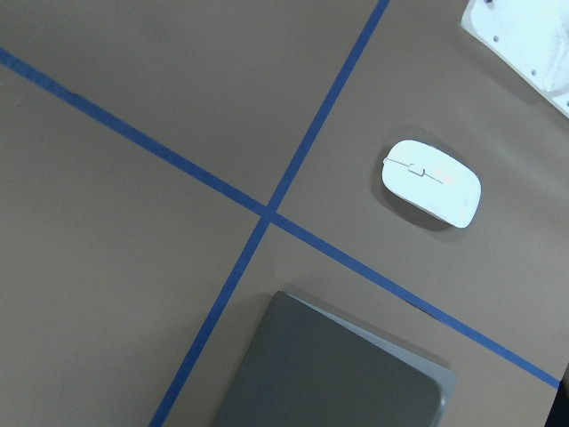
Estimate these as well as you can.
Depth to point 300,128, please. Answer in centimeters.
37.3 centimeters.
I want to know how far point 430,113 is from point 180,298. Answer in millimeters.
299 millimeters.
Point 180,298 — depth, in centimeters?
33.9 centimeters.
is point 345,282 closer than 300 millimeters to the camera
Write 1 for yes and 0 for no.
0
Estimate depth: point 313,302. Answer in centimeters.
37.5 centimeters.
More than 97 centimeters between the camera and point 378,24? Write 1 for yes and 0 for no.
0
